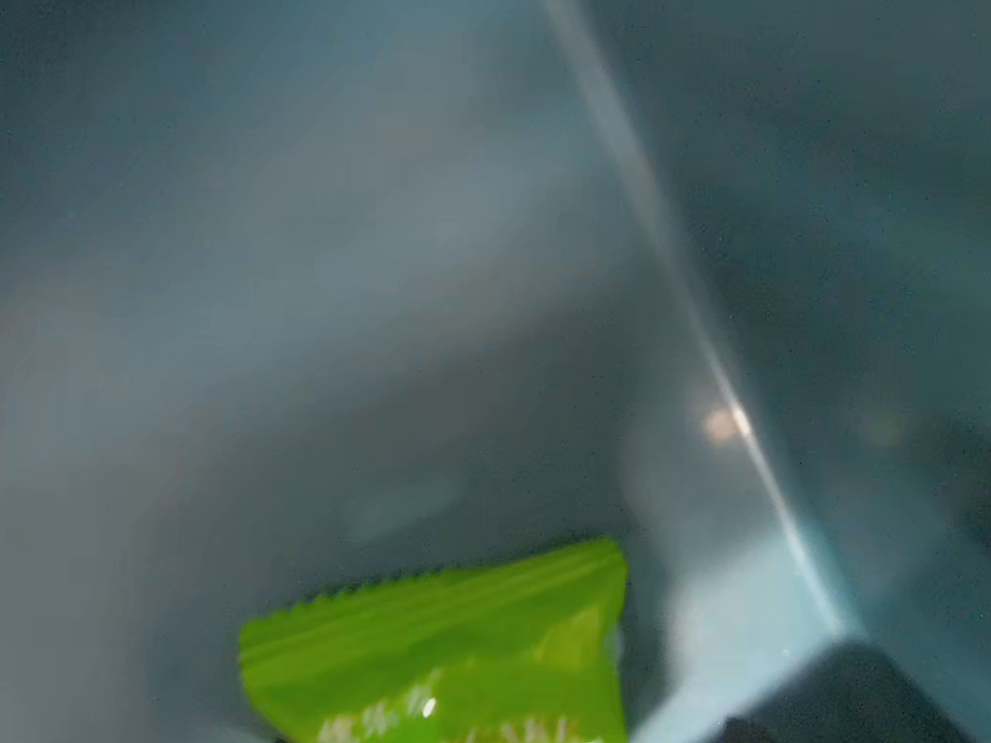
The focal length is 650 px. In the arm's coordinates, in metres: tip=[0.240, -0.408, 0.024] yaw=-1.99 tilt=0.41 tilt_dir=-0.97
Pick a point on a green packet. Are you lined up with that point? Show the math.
Green packet: at (441, 684)
Going straight down, the gripper lands at: (461, 713)
Gap right in the image ≈ -0.005 m
Gap up in the image ≈ 0.011 m
Image right, in the arm's axes = (cos(yaw), sin(yaw)) = (cos(-1.99), sin(-1.99)) = (-0.407, -0.913)
Image up, in the arm's axes = (-sin(yaw), cos(yaw)) = (0.913, -0.407)
Move = gap right × image right + gap up × image up = -0.005 × (-0.407, -0.913) + 0.011 × (0.913, -0.407) = (0.012, 0.000) m
Goal = tip + move = (0.240, -0.408) + (0.012, 0.000) = (0.252, -0.408) m
Length of the move = √(0.012² + 0.000²) = 0.012 m
Lined up (within 0.02 m)? 0.012 < 0.02, so yes
